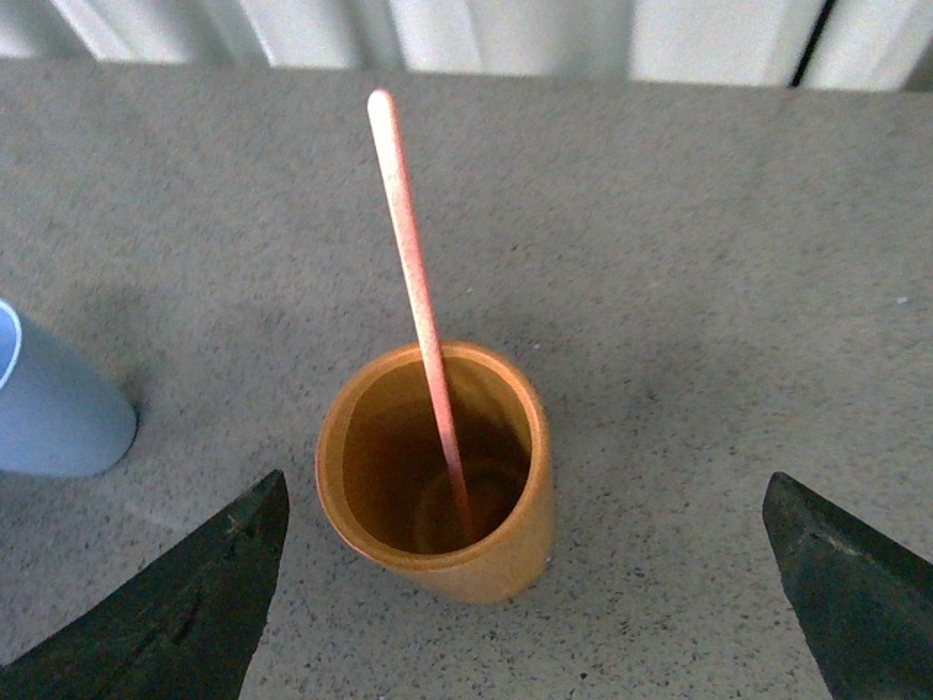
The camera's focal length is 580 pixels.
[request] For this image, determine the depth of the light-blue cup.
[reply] 306mm.
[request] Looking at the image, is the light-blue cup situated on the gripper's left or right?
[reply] Left.
